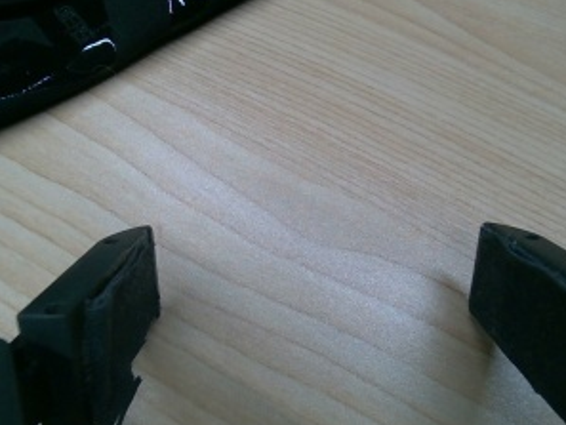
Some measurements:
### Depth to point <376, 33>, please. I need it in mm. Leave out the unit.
157

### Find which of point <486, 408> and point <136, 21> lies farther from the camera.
point <136, 21>

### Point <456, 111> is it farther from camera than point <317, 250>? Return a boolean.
true

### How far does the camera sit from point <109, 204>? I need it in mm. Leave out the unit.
118

